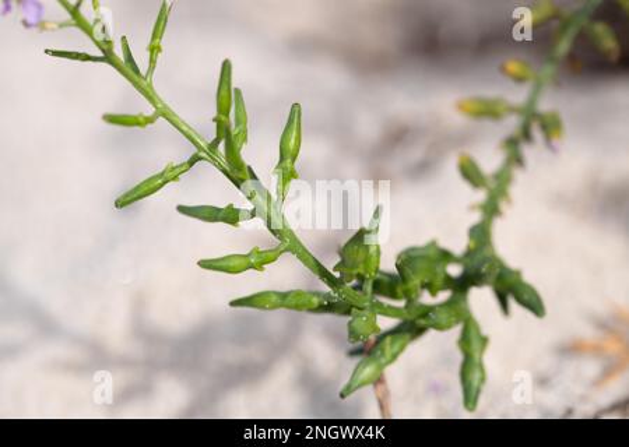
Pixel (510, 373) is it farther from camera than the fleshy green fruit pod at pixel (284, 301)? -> yes
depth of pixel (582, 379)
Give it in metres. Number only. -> 0.372
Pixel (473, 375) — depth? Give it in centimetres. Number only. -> 31.6
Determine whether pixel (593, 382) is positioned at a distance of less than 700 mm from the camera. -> yes
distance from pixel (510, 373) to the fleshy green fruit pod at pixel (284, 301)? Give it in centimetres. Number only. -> 11.2
